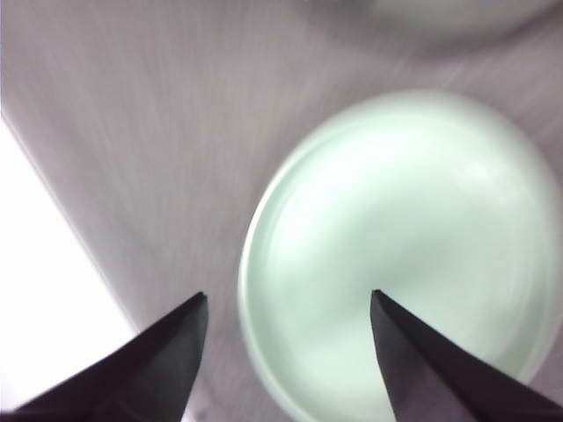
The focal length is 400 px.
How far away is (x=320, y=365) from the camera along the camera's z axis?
0.245 metres

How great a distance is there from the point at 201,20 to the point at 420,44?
13.5cm

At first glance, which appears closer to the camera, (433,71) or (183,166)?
(183,166)

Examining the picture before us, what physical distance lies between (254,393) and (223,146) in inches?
6.02

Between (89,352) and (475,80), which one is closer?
(89,352)

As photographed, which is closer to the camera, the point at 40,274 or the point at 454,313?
the point at 40,274

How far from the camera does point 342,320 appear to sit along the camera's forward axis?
9.79 inches

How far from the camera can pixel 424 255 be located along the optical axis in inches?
10.21

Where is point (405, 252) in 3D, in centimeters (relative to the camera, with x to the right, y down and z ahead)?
(7.5, 2.8, 25.7)

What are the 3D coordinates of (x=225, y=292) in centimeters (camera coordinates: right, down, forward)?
(-3.9, 5.0, 24.2)

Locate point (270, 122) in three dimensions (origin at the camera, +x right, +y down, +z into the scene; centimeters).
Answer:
(-1.1, -5.3, 24.2)

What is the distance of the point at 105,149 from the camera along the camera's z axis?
0.750 ft

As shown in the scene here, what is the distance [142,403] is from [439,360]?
61mm

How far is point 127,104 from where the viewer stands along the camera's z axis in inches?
9.03

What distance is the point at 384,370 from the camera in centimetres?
11.2

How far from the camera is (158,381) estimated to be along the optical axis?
8.6 cm

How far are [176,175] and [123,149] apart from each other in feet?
0.107

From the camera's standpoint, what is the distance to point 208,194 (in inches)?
9.39

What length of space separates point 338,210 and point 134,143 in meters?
0.127

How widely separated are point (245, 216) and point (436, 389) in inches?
6.83

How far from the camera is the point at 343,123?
223mm
